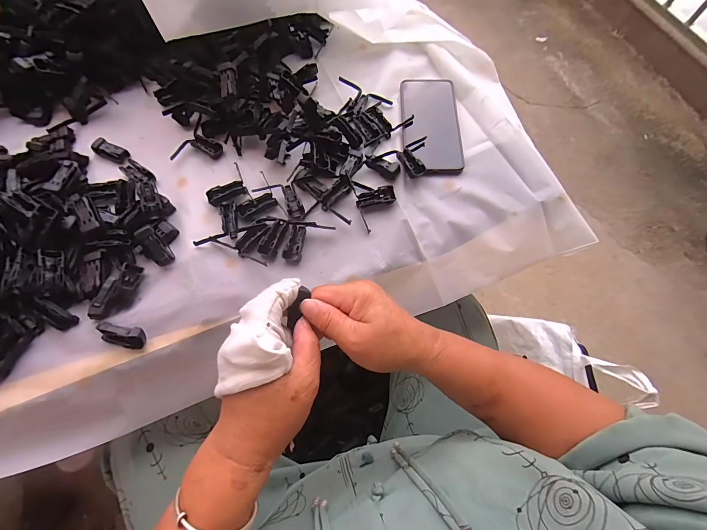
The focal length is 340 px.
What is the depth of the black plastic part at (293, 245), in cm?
39.7
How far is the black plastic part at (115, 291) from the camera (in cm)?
36.6
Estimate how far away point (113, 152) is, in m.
0.444
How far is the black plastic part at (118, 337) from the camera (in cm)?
34.7
